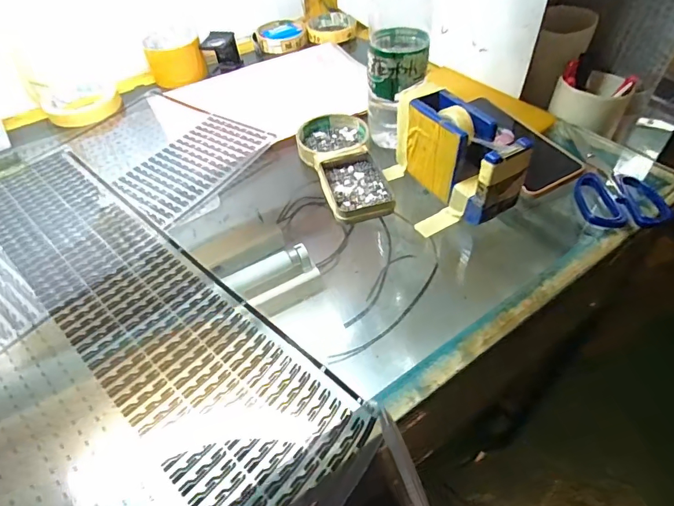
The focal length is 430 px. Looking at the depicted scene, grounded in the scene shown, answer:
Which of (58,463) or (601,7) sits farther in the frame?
(601,7)

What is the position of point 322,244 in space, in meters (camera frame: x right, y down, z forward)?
(-0.023, -0.014, 0.675)

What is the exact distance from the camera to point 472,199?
1.269 feet

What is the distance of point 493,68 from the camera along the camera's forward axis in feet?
1.814

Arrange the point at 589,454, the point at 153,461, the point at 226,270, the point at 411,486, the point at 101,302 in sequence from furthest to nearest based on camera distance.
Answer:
the point at 589,454 → the point at 226,270 → the point at 101,302 → the point at 153,461 → the point at 411,486

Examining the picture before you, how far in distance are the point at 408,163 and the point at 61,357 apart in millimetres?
359

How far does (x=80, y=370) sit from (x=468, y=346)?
11.66 inches

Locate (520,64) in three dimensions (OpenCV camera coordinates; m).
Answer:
(0.223, -0.230, 0.518)

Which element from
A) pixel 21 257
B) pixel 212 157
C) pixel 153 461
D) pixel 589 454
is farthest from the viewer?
pixel 589 454

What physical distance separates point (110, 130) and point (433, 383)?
514mm

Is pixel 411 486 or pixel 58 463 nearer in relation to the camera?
pixel 411 486

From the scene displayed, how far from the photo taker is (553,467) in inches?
41.29

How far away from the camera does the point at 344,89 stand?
0.611 m

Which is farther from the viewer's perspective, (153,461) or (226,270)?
(226,270)

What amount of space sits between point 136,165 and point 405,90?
0.318m

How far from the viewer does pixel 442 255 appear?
1.951 ft

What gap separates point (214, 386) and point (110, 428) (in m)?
0.072

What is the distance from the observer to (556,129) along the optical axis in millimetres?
514

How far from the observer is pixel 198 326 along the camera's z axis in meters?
0.346

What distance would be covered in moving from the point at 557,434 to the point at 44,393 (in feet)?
3.551

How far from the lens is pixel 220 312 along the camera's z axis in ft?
1.149

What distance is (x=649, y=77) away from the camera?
1.627ft

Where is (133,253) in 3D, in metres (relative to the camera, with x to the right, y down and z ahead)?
(-0.192, 0.000, 0.404)
